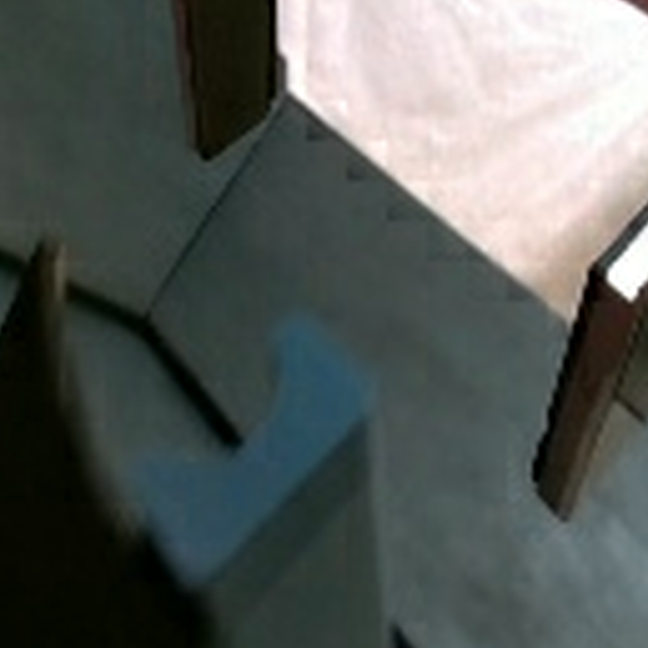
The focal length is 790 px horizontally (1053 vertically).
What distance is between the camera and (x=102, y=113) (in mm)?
456

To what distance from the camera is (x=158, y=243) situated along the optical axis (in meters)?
0.48

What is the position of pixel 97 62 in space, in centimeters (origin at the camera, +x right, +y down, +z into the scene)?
(-12.8, -11.0, 45.9)

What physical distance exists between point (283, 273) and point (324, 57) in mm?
269

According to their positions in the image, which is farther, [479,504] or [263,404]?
[263,404]

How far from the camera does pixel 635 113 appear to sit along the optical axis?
22.26 inches

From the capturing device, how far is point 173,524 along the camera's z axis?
0.403 feet

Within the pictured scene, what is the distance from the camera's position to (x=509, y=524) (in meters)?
0.38

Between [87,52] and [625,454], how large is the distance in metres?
0.34

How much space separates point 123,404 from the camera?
1.205ft

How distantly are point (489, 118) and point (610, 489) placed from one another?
293 mm

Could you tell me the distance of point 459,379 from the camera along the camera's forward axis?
17.26 inches

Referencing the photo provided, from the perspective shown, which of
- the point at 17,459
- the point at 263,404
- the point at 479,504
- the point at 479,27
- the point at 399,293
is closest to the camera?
the point at 17,459

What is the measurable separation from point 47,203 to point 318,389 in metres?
0.32

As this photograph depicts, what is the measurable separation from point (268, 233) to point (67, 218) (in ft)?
0.44

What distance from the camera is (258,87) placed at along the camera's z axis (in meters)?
0.16

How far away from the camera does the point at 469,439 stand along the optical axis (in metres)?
0.41

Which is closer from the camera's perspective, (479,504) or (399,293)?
(479,504)

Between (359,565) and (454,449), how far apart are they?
0.862 feet

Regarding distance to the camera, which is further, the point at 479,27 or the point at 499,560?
the point at 479,27

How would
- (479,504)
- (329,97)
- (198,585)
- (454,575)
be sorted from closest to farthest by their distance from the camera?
(198,585) < (454,575) < (479,504) < (329,97)

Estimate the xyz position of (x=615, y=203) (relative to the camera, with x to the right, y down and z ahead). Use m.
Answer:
(0.204, -0.063, 0.555)

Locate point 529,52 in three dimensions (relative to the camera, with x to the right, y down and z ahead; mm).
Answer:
(159, -156, 620)
